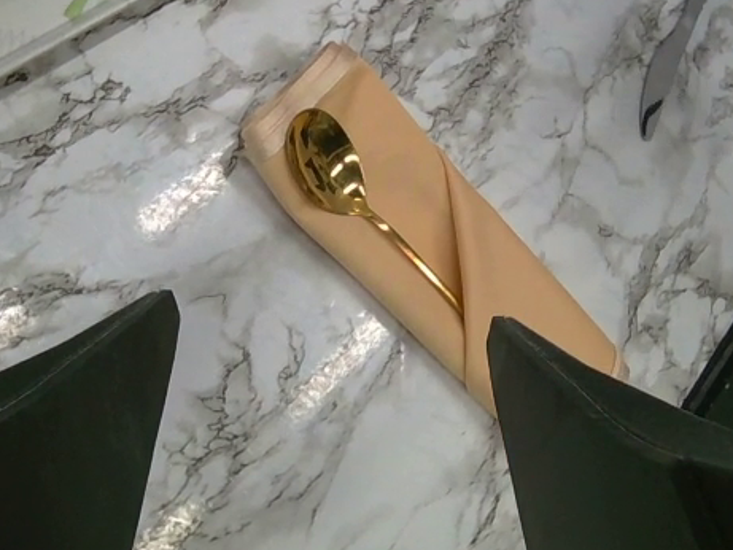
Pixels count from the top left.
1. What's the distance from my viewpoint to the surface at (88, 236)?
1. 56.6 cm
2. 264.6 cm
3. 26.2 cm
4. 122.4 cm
3.
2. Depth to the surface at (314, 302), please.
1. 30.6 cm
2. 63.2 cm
1.
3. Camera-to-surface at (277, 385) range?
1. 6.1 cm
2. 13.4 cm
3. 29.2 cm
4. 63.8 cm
3.
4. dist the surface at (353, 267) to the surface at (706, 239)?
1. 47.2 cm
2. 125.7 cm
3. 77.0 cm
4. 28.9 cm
4.
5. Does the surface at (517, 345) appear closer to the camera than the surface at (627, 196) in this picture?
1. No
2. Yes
2.
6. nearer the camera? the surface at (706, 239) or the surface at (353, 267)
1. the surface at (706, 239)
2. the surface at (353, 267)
2.
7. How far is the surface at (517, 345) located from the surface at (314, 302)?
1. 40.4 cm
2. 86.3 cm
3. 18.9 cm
3.
